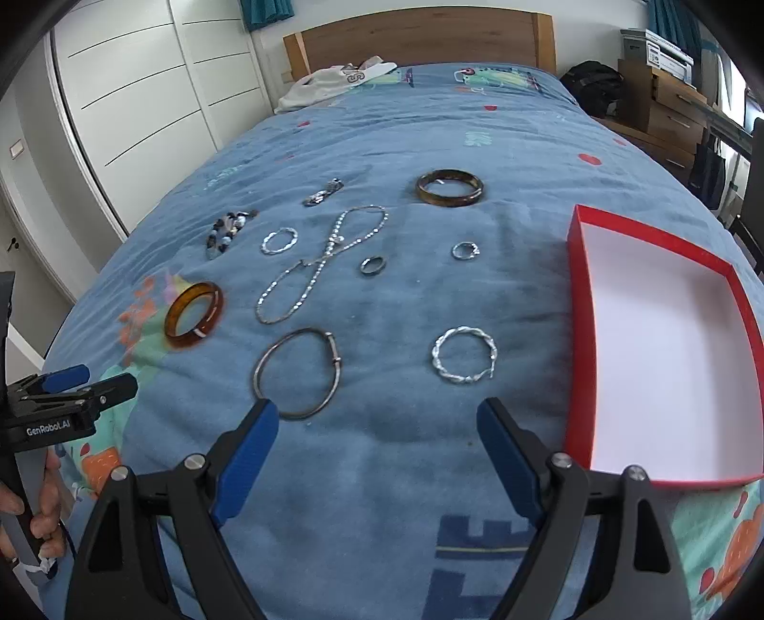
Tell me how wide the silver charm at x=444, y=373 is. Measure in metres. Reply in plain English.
Around 0.040 m across.
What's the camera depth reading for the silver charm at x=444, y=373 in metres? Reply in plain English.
It's 0.165 m away.
